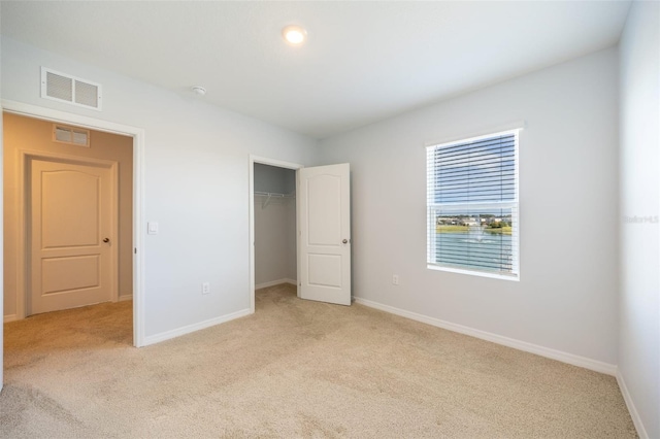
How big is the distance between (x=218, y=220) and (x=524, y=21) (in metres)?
3.30

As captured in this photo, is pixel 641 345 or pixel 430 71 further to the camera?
pixel 430 71

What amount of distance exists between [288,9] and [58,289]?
453 centimetres

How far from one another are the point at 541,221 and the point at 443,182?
1006 millimetres

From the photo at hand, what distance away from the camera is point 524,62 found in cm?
229

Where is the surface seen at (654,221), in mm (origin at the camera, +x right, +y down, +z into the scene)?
(1665, 8, 1381)

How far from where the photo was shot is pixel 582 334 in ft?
7.27

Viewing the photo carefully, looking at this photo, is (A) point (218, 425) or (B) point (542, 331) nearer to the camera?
(A) point (218, 425)

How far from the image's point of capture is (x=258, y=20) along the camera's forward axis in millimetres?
1821

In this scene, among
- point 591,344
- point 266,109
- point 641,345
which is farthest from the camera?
point 266,109

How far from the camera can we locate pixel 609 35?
1.96 m

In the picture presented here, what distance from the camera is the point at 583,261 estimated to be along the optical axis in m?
2.21

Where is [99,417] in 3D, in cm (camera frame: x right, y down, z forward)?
(-142, 122, 165)

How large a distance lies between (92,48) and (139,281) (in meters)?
2.02

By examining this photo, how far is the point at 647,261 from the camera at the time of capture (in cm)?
147

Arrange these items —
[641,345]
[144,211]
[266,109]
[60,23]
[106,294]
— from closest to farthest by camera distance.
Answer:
[641,345]
[60,23]
[144,211]
[266,109]
[106,294]

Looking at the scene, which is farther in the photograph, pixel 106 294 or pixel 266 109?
pixel 106 294

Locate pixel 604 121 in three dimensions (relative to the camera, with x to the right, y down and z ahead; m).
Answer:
(2.16, -0.77, 2.12)

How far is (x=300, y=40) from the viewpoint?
2.02 meters

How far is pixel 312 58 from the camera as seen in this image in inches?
88.3

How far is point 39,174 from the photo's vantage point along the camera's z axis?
11.4 feet

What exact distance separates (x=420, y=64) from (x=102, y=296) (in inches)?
201

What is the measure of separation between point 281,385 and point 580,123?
316 centimetres
